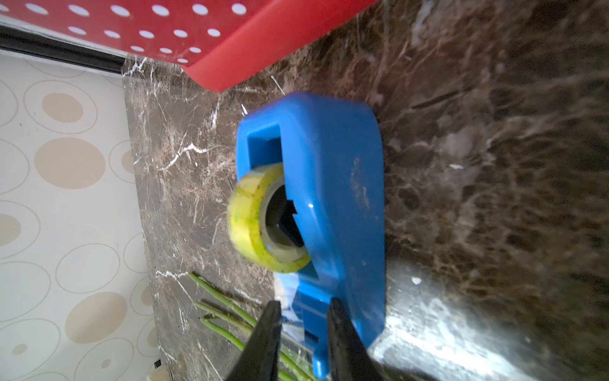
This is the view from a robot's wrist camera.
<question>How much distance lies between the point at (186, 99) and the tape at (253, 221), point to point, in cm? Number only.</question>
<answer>24.4</answer>
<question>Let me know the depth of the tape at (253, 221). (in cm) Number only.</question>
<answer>7.9</answer>
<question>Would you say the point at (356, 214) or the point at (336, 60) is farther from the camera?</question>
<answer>point at (336, 60)</answer>
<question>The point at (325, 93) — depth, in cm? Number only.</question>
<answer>12.4</answer>
